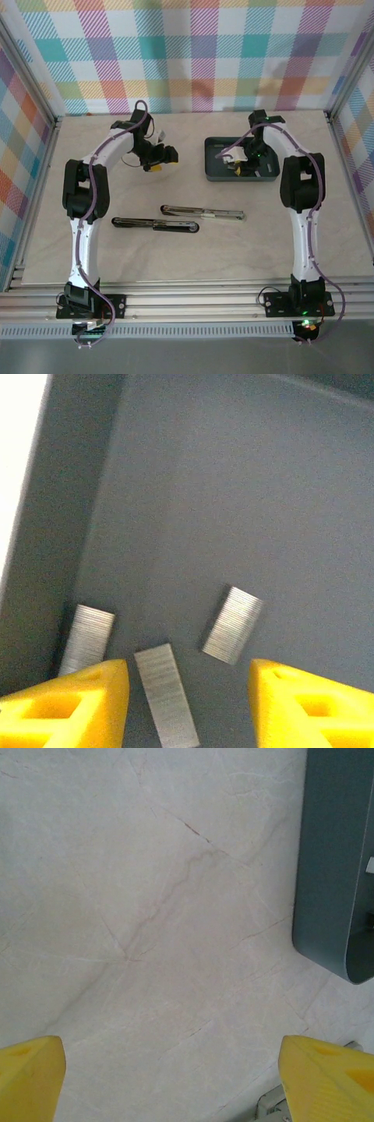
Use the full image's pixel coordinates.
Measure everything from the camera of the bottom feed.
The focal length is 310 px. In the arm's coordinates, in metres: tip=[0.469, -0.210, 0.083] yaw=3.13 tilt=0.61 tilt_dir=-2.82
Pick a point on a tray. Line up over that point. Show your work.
Tray: pixel (338, 865)
Where the gripper would land: (99, 984)
Offset right in the image ≈ 0.127 m
Offset up in the image ≈ 0.051 m
Image right, in the arm's axes = (cos(yaw), sin(yaw)) = (cos(3.13), sin(3.13)) = (-1.000, 0.012)
Image up, in the arm's axes = (-sin(yaw), cos(yaw)) = (-0.012, -1.000)
Move = offset right · image right + offset up · image up = 0.127 · (-1.000, 0.012) + 0.051 · (-0.012, -1.000) = (-0.128, -0.049) m
New position = tip + move = (0.469, -0.210) + (-0.128, -0.049) = (0.341, -0.259) m
Length of the move = √((-0.128)² + (-0.049)²) = 0.137 m
Lined up already (within 0.02 m)? 0.137 ≥ 0.02, so no
